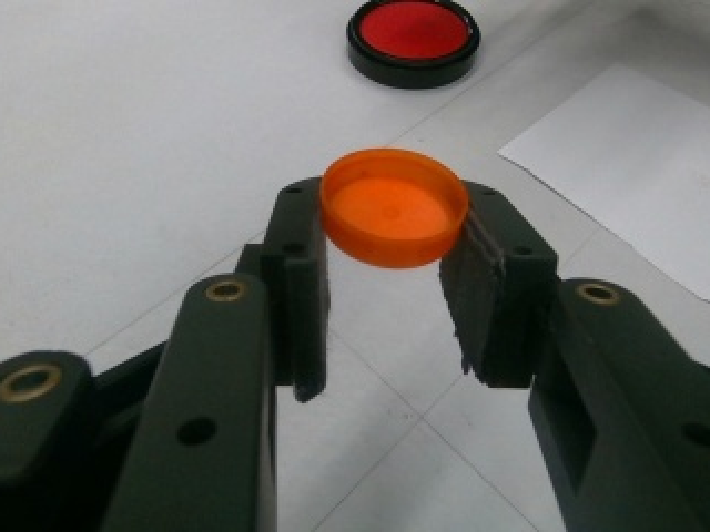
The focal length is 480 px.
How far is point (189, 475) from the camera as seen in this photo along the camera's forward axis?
49mm

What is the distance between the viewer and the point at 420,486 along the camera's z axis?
5.51 inches

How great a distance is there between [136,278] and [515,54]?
0.221 meters

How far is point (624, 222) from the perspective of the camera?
0.195 meters

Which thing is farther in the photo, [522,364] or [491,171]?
[491,171]

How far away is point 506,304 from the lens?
0.280ft

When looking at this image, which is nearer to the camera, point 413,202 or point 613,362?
point 613,362

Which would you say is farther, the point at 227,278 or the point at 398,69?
the point at 398,69

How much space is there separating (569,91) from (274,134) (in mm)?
149

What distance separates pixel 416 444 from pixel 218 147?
152mm

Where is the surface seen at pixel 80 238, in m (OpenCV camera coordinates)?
(-0.108, -0.011, 0.188)

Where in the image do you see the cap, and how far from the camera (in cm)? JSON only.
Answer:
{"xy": [393, 207], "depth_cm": 10.6}

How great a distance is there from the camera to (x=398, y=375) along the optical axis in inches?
6.26

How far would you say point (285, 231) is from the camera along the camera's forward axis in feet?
0.295

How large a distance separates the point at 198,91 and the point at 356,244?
180 mm

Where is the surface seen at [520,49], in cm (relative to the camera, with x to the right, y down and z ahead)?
(9.0, -11.8, 26.1)

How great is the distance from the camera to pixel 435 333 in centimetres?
16.8

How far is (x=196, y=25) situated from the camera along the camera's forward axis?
0.271 m
